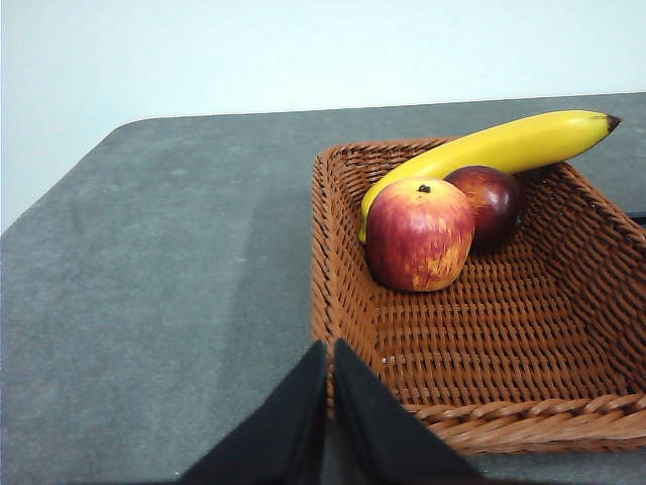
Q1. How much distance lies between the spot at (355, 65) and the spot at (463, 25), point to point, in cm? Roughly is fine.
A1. 16

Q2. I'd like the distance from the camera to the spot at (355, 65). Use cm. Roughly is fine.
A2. 66

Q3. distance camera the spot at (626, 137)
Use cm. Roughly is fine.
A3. 56

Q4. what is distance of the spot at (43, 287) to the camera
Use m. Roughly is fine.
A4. 0.35

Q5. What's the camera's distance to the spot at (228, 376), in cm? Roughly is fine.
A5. 27

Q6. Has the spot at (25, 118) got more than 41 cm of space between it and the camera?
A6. Yes

